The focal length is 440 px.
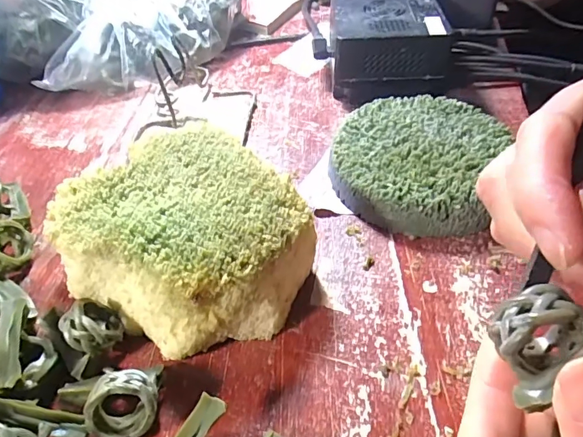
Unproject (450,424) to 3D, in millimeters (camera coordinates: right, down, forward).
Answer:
(60, 78, 167)

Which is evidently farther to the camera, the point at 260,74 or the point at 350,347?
the point at 260,74

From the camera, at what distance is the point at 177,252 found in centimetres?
17.8

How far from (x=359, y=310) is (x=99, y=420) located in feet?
0.376

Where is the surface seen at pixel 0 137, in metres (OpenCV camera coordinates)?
(-0.204, -0.057, 0.311)

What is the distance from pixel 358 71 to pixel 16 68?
24.9 centimetres

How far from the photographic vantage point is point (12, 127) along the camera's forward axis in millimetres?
319

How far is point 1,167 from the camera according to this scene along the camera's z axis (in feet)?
0.945

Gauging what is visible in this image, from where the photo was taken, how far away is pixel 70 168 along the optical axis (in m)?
0.283

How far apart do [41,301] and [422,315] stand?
181mm

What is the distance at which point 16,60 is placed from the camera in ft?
1.044

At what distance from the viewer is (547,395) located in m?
0.107

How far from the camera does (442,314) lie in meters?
0.199

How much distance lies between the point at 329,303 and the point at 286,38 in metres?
0.271

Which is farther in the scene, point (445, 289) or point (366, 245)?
point (366, 245)

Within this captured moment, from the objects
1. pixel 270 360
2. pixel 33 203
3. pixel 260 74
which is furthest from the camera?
pixel 260 74

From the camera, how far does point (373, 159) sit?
24.1 centimetres

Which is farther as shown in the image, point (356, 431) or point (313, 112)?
point (313, 112)

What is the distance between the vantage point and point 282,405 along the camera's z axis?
17.5cm

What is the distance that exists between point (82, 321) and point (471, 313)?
6.56 inches

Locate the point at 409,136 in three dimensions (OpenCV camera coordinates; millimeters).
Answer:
(67, -46, 249)

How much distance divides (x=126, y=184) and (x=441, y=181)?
0.509 ft

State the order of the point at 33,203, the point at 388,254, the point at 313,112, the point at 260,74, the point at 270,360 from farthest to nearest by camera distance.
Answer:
the point at 260,74
the point at 313,112
the point at 33,203
the point at 388,254
the point at 270,360
